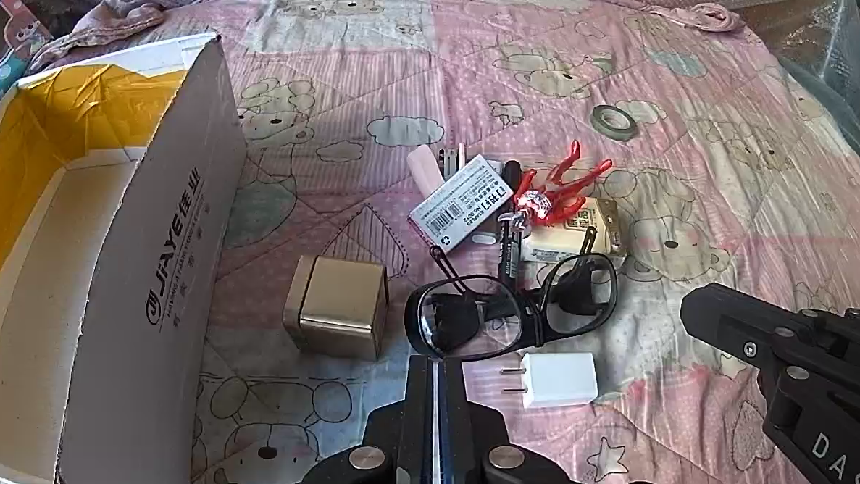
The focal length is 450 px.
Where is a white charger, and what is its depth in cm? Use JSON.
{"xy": [558, 379], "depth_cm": 25.1}
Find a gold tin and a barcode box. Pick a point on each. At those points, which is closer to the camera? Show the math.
Gold tin: pixel (339, 306), depth ≈ 23.9 cm
Barcode box: pixel (463, 201), depth ≈ 30.9 cm
Compare the depths: 23.9 < 30.9
Answer: gold tin
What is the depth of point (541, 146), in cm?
38.9
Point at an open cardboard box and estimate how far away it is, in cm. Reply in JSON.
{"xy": [156, 269], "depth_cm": 20.1}
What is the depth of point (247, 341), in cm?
26.8
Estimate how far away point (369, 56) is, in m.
0.465
